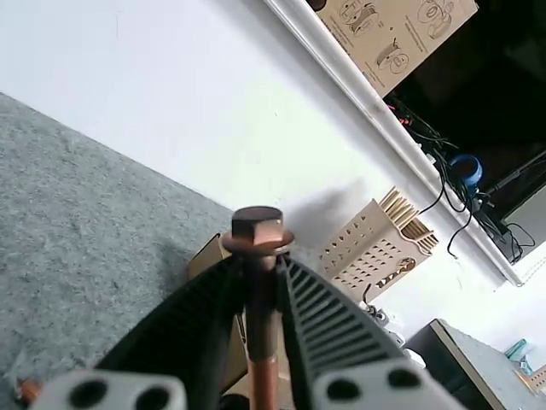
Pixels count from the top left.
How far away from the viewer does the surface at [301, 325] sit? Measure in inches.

4 inches.

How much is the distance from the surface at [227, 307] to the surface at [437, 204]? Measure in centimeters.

Estimated: 77 centimeters.

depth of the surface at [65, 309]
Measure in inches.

Estimated at 10 inches.

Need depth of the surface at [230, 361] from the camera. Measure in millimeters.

Maybe 274 millimeters.

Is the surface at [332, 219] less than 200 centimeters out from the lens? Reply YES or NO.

YES.

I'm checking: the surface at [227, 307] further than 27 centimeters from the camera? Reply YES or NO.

NO.

